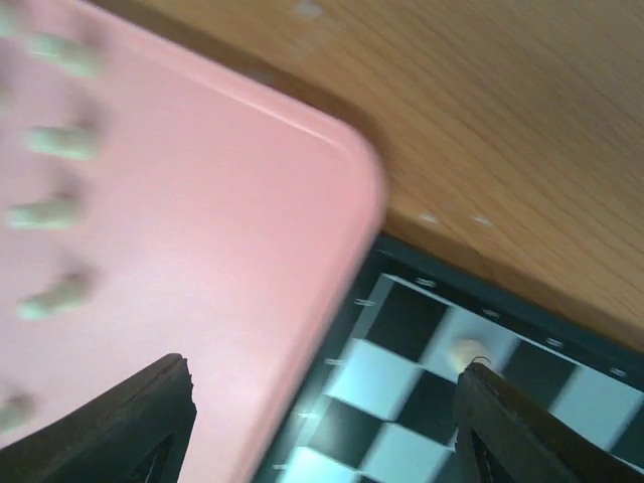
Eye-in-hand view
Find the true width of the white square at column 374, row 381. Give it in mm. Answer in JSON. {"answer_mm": 33}
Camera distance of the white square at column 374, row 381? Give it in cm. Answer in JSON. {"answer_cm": 18.2}
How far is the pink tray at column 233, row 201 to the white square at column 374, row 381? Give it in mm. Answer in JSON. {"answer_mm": 107}
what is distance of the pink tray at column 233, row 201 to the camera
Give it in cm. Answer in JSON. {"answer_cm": 18.6}
